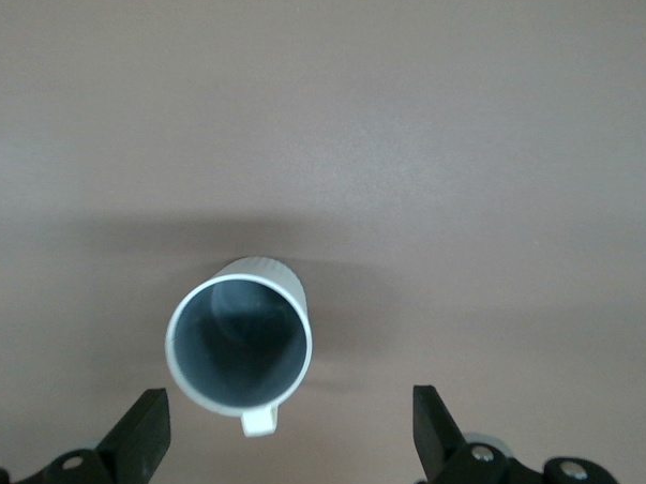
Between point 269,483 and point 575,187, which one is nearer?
point 575,187

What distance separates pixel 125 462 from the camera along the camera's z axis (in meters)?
0.115

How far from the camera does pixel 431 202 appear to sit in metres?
0.317

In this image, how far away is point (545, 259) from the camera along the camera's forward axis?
324mm

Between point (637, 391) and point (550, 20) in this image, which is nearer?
point (550, 20)

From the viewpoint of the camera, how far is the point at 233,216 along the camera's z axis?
315 mm

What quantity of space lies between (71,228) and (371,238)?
9.04 inches

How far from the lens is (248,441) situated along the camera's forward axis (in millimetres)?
335

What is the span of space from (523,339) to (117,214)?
0.332 m

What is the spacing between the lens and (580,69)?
308 millimetres

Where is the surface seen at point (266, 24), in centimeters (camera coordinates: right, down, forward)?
(-4.1, -15.8, 29.9)

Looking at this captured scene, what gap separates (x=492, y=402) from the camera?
1.101ft

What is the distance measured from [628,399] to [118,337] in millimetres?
415

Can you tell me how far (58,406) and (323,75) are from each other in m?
0.333

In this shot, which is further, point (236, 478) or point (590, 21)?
point (236, 478)

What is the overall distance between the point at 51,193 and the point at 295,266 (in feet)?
0.631

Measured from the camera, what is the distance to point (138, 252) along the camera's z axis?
1.037ft

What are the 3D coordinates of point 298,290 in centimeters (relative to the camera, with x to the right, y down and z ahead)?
(-1.7, 3.3, 27.8)

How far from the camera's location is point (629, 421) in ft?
1.116

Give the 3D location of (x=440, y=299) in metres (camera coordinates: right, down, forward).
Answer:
(0.092, 0.045, 0.325)

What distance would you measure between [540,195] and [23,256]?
1.315ft
